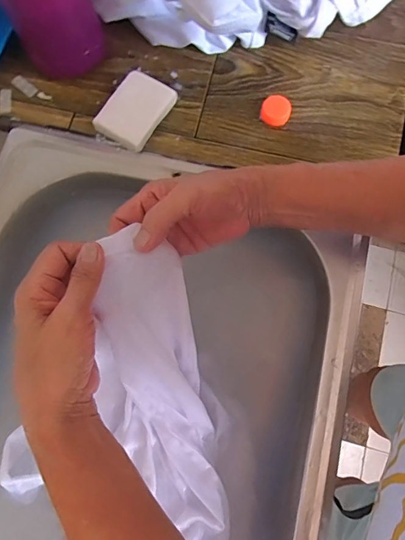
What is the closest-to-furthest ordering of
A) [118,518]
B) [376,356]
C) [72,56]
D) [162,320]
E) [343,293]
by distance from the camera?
[118,518], [162,320], [343,293], [72,56], [376,356]

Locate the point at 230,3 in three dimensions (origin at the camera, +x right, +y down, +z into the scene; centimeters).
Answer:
(2.3, -22.0, 32.8)

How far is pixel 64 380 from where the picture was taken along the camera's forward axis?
0.819ft

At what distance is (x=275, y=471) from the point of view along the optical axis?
1.459 feet

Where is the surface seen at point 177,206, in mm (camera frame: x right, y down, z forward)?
(-18, -47, 294)

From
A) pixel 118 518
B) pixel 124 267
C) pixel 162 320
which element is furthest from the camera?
pixel 162 320

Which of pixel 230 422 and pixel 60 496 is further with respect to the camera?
pixel 230 422

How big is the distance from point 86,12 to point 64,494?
44.9 centimetres

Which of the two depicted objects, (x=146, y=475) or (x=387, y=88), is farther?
(x=387, y=88)

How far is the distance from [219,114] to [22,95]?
22.7 cm

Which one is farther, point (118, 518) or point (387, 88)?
point (387, 88)

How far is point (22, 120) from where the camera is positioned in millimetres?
442

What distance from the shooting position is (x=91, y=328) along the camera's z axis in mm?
259

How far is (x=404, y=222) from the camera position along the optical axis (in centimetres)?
32.9

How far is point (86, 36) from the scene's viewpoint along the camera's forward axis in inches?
17.39

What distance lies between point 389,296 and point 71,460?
1169 mm

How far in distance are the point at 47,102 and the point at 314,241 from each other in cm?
33.4

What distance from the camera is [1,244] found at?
418 mm

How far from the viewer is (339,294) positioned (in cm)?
39.2

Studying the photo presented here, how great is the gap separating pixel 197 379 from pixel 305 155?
0.26 m

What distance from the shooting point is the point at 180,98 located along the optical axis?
450 mm

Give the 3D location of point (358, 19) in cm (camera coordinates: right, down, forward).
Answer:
(17.0, -27.3, 43.3)

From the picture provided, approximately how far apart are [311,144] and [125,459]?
0.36m
